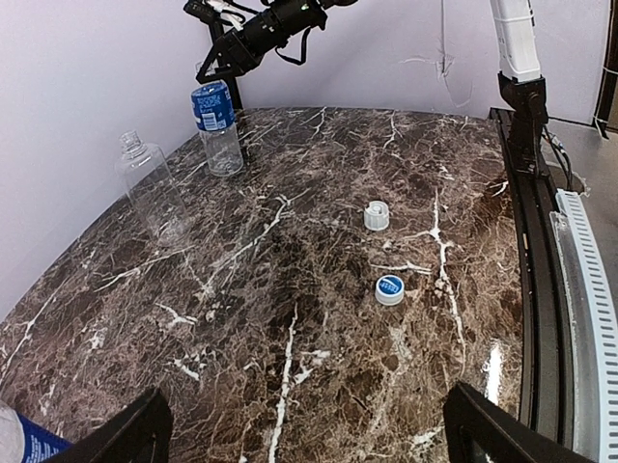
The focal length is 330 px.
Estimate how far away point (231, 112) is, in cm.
52.3
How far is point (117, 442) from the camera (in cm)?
6.1
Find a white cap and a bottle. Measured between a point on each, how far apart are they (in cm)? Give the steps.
White cap: at (377, 214), depth ≈ 41.2 cm
Bottle: at (142, 169), depth ≈ 38.6 cm
Offset in the image plane ≈ 30.4 cm
Depth offset = 41.2 - 38.6 = 2.6 cm
Straight-line distance = √(offset in the image plane² + depth offset²) = √(30.4² + 2.6²) = 30.5 cm
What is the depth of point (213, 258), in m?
0.43
